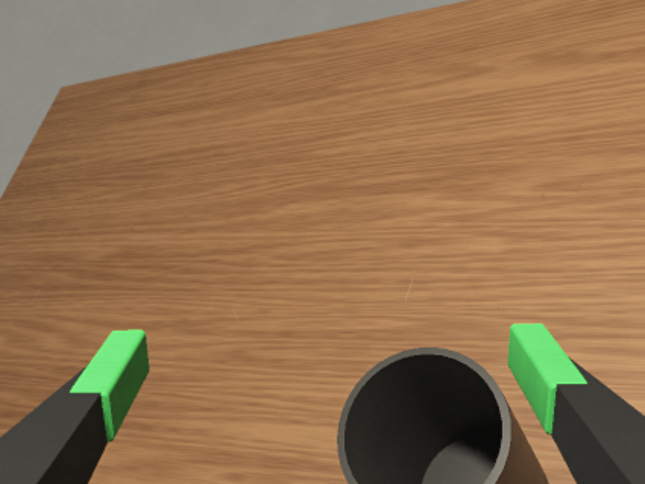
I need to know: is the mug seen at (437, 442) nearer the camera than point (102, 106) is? Yes.
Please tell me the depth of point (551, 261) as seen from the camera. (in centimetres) In camera coordinates, point (551, 261) has a depth of 38.1 centimetres.
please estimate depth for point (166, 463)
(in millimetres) From the viewpoint of this photo, point (166, 463) is 412 millimetres away.
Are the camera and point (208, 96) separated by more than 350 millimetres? Yes.
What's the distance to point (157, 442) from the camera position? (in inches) From the viewpoint of this photo, point (157, 442) is 16.7 inches away.
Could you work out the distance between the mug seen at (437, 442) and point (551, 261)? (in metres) Measured in 3D, the distance from the mug seen at (437, 442) to point (551, 261) is 0.126 metres.
